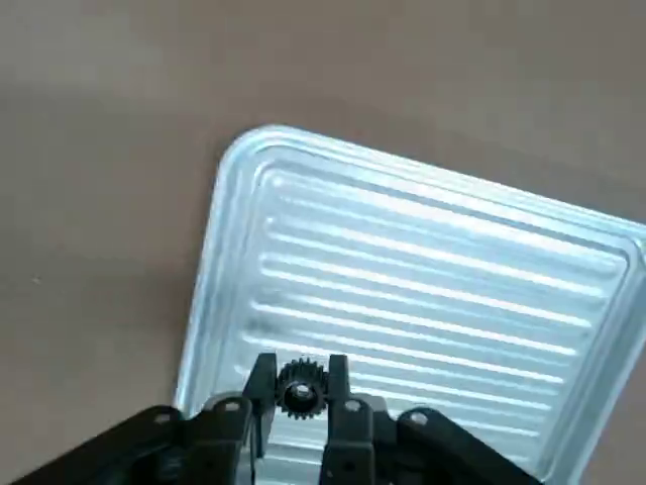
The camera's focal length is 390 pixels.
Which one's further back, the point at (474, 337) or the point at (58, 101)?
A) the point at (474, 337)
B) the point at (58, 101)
A)

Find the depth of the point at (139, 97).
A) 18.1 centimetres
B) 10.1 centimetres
A)

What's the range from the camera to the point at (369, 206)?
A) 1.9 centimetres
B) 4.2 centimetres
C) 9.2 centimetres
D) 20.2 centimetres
D)

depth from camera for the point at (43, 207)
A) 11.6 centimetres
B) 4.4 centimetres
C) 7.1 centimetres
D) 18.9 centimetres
D)

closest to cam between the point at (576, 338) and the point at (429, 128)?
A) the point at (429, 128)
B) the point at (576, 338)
A)

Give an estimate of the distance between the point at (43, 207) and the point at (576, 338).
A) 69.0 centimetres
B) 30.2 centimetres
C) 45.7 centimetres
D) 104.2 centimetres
B)

